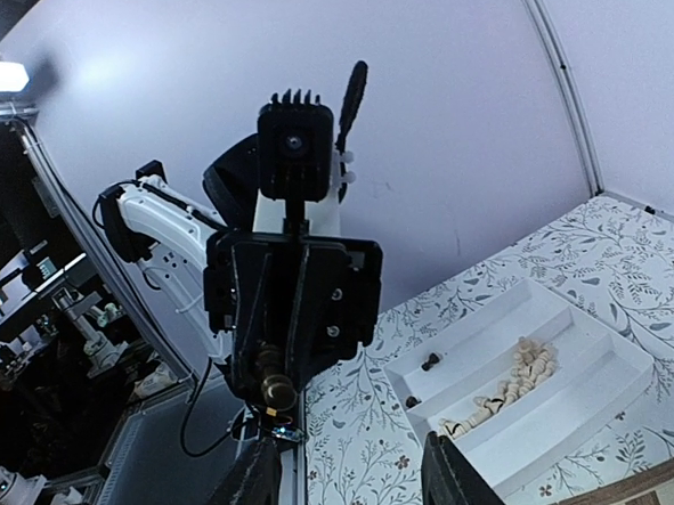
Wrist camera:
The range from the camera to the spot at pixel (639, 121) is 51.0 cm.
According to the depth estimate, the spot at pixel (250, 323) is 15.6 cm from the camera.
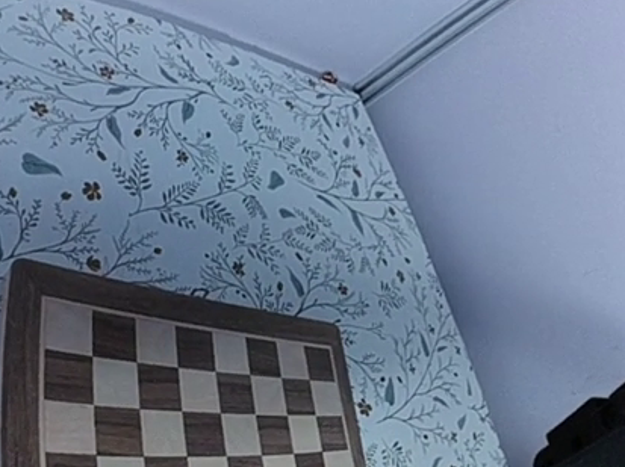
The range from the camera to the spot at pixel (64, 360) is 26.7 cm.
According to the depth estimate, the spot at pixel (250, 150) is 52.9 cm from the camera.
